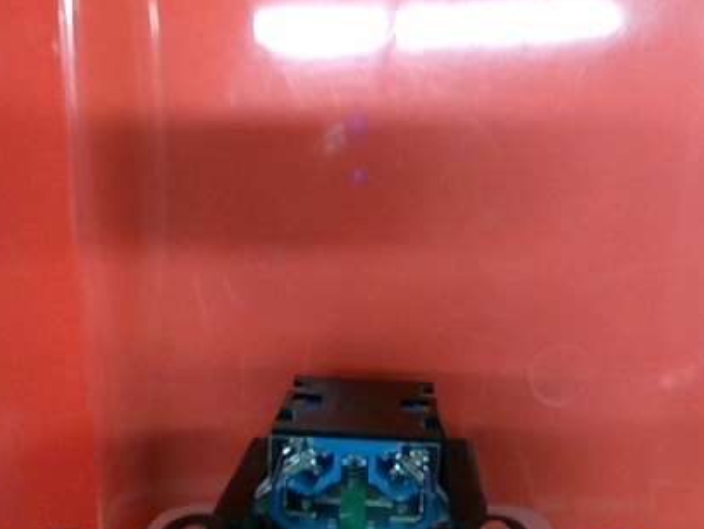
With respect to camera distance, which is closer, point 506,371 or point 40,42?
point 40,42

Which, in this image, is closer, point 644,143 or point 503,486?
point 644,143

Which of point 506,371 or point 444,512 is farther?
point 506,371

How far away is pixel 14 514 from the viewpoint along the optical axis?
0.483 feet

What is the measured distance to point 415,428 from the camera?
0.132 meters

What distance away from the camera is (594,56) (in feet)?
0.464

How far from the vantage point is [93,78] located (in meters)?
0.146

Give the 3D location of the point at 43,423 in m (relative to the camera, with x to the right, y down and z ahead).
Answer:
(-0.067, 0.034, 0.152)

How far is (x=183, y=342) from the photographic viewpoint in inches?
6.29

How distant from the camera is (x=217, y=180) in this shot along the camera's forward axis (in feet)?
0.494

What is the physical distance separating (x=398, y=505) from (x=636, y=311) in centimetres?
7.3

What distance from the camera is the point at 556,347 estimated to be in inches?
6.23

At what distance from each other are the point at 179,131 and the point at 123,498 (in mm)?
91

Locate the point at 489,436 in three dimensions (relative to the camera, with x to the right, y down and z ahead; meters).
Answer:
(0.034, 0.042, 0.164)

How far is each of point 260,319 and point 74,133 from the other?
58 millimetres

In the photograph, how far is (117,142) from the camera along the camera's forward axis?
149 millimetres
